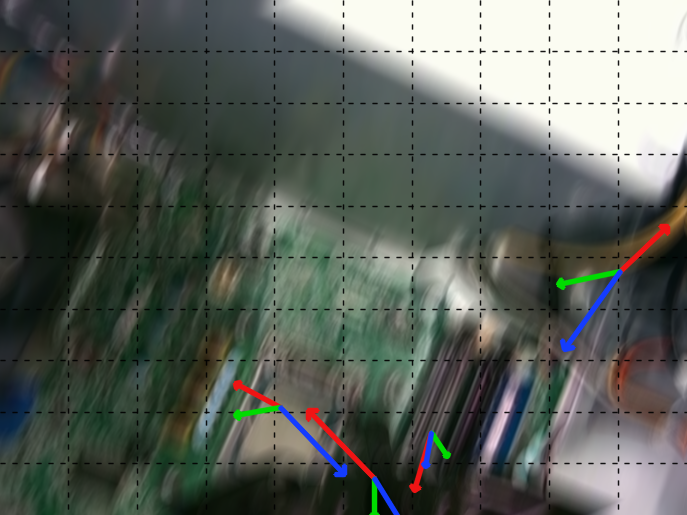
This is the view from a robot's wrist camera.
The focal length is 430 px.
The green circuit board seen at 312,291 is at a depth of 7.9 in.
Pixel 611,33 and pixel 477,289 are 6.4 in apart.
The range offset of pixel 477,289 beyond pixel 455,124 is 5.8 in.
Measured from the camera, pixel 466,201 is 4.0 in away.
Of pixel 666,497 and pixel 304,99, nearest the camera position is pixel 304,99.
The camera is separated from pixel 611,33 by 2.6 in.
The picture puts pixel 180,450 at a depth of 7.4 in.
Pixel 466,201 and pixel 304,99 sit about 1.8 in from each other.
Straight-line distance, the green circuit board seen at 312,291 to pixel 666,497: 8.6 in.
